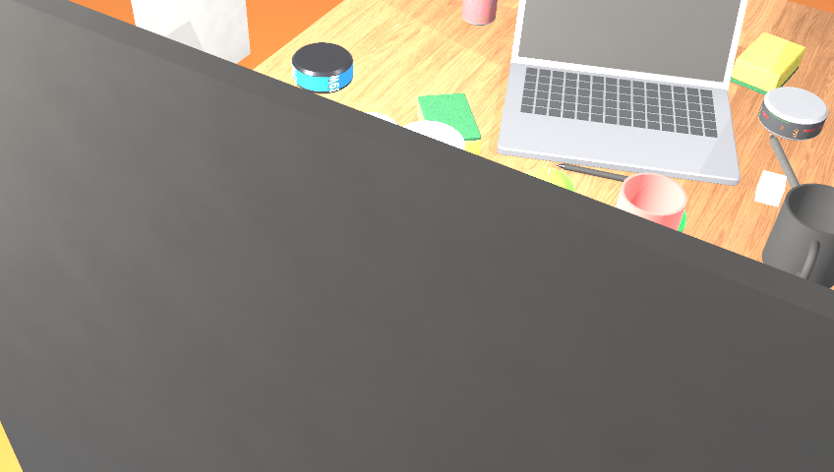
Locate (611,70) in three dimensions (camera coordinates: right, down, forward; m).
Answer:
(0.279, -0.238, 1.325)

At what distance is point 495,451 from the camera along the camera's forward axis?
634 millimetres

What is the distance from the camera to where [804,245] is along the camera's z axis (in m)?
1.005

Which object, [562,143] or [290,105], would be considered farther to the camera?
[562,143]

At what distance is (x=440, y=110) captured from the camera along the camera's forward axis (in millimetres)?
1211

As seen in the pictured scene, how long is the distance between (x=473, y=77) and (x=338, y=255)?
0.787 m

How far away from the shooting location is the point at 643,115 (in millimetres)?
1255

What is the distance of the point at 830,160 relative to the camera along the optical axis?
1.221 metres

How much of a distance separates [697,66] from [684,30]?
0.178ft

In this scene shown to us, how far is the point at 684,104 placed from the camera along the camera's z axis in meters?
1.278

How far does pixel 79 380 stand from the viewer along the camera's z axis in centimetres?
93.1

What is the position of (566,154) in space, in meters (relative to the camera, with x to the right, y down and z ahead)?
(0.193, -0.104, 1.186)

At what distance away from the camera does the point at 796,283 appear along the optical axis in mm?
446

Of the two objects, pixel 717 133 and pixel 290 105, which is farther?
pixel 717 133

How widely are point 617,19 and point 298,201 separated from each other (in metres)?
0.853

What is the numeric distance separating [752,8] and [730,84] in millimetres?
244

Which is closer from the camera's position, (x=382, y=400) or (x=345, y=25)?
(x=382, y=400)
